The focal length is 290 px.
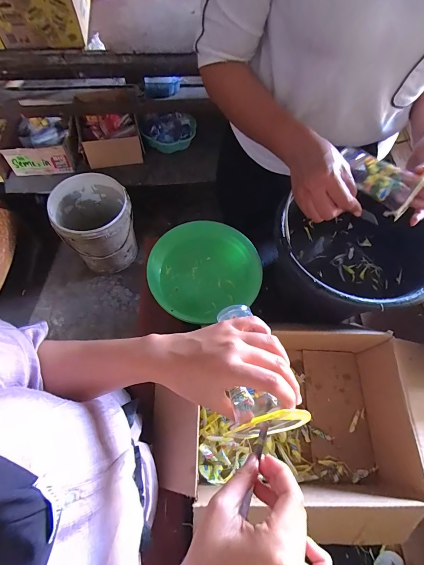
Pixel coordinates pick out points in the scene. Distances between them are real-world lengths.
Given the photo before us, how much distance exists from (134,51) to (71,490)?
3.530ft

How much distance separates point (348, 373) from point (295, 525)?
45.5 centimetres

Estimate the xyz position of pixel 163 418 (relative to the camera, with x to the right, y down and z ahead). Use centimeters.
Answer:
(-7.8, 22.1, 46.7)

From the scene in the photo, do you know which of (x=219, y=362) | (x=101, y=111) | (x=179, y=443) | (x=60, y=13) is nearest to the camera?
(x=219, y=362)

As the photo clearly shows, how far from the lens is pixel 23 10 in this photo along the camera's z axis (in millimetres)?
818

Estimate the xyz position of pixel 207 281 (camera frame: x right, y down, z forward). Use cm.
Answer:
(-0.9, -0.2, 64.1)

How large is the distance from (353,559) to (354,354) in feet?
1.114

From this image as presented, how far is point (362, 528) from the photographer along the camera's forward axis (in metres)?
0.443

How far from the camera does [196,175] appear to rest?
4.423 feet

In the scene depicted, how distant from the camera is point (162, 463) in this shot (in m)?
0.441

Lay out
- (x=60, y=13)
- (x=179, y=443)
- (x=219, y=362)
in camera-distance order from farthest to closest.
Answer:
1. (x=60, y=13)
2. (x=179, y=443)
3. (x=219, y=362)

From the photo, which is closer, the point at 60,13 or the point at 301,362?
the point at 301,362

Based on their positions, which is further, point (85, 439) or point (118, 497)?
point (118, 497)

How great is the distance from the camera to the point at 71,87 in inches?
66.08

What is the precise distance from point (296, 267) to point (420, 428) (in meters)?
0.317

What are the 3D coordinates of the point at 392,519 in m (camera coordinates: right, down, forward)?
(0.272, 0.355, 0.433)

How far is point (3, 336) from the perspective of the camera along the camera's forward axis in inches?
11.25

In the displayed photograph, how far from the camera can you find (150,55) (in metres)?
0.876

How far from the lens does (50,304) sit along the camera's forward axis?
136.1 cm

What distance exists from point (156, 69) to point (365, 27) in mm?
757

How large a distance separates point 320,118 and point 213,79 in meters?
0.199

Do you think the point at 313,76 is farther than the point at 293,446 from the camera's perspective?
No

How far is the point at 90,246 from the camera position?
45.24 inches
